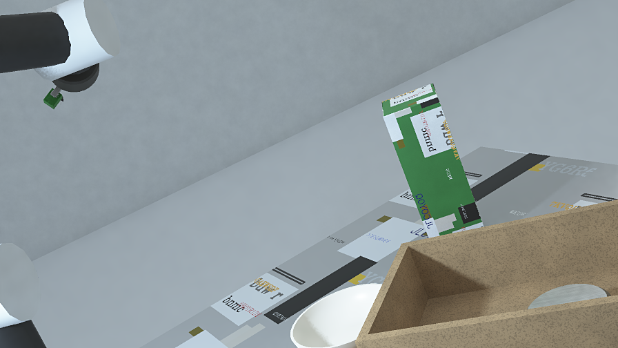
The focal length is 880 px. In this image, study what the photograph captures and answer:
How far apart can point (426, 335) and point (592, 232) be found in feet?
0.78

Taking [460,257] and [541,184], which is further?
[541,184]

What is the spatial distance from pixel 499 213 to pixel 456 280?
0.21m

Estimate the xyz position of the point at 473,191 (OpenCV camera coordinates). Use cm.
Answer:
(24.1, 2.6, 128.3)

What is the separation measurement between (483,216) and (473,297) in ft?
0.73

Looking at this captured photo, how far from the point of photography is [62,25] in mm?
1192

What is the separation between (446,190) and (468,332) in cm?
31.2

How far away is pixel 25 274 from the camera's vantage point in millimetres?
1056

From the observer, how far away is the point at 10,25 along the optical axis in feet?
3.70

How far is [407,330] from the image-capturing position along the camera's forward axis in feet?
2.73

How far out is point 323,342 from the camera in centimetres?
102.6

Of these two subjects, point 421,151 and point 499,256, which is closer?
point 499,256

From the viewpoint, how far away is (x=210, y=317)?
1226mm

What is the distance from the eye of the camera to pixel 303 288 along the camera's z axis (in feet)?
3.92

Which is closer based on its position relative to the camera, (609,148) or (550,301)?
(550,301)

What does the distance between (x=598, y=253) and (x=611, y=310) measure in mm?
197

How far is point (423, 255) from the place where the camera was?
3.304 feet

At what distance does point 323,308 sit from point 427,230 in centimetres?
16.8

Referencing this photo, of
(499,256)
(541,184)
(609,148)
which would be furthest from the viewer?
(609,148)

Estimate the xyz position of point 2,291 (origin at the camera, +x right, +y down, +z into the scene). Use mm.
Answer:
(-350, 134, 1000)

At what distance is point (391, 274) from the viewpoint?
3.140ft

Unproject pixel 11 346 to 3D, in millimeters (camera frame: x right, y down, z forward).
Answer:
(-350, 203, 1033)

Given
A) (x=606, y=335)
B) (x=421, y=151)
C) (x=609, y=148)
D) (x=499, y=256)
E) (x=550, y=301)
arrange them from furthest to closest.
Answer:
1. (x=609, y=148)
2. (x=421, y=151)
3. (x=499, y=256)
4. (x=550, y=301)
5. (x=606, y=335)
